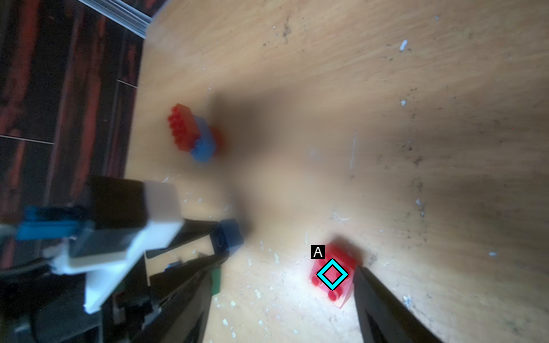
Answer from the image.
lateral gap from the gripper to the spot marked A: right: 4.2 cm
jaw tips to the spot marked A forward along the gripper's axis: 3.9 cm
